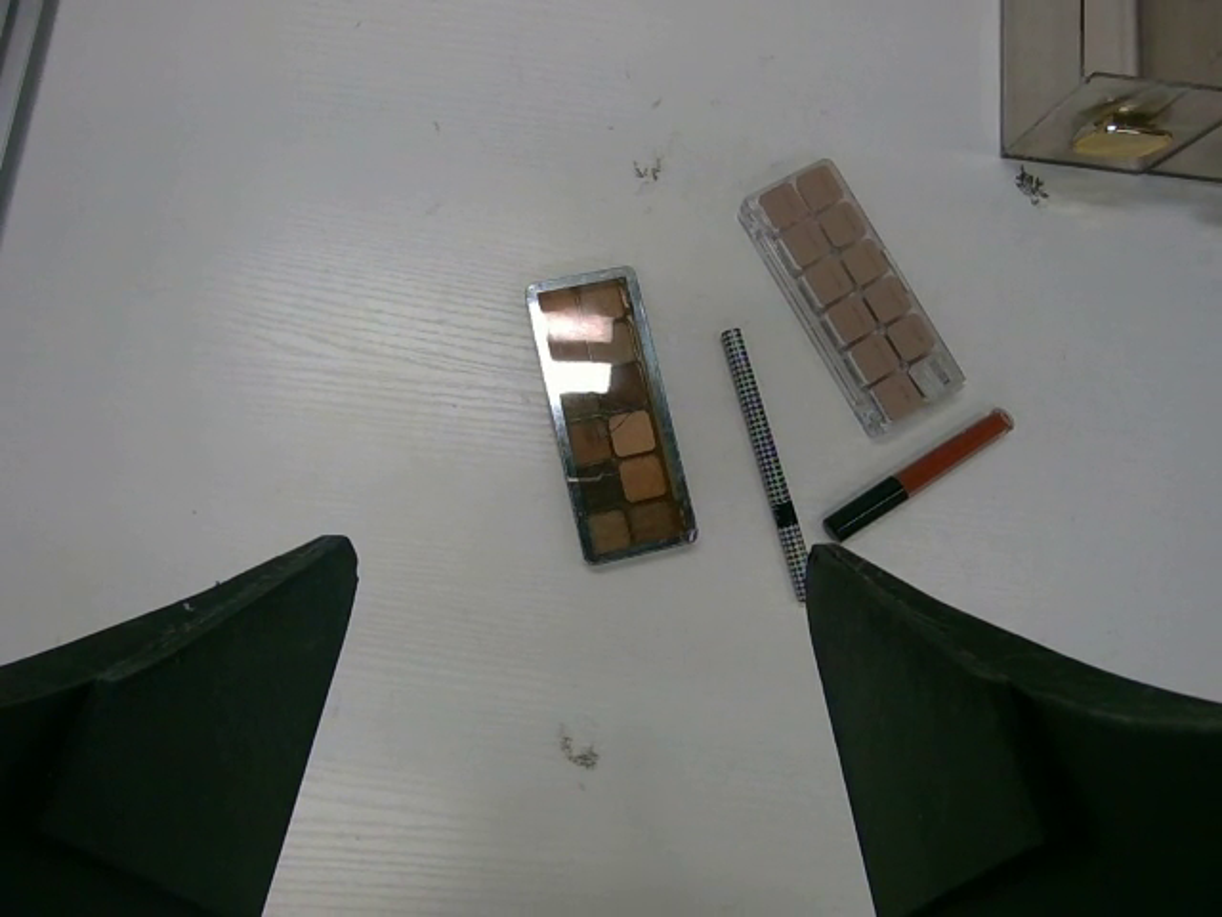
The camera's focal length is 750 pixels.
[request] If the picture stays fixed, which way must the frame move to put the eyeshadow palette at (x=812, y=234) in the centre, left or right?
[reply] Right
[request] Which side edge, left or right, could the eyeshadow palette reach with the shorter sideways trip?
[reply] Right
